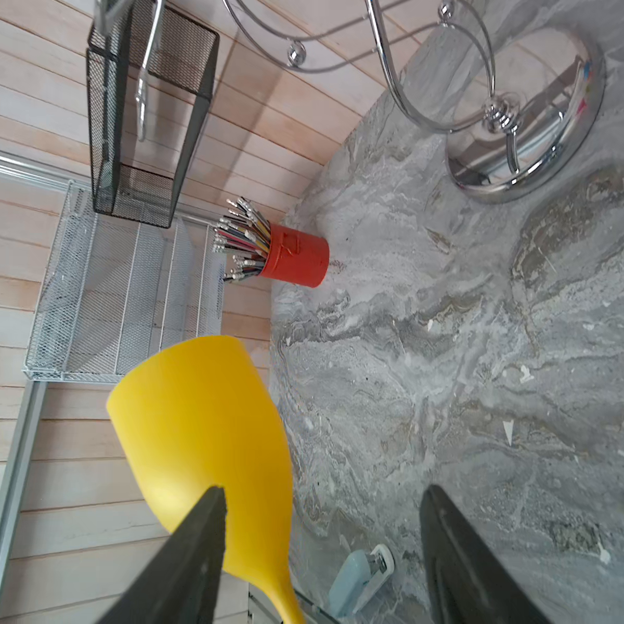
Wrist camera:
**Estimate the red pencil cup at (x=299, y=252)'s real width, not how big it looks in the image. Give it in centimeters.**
About 10.7 cm across.

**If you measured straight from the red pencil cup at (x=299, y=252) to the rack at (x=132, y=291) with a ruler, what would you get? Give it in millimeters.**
Roughly 330 mm.

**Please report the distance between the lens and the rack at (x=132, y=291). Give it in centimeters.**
Somewhere near 66.1 cm.

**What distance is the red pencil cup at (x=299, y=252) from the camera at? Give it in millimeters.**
The camera is 599 mm from the red pencil cup at (x=299, y=252).

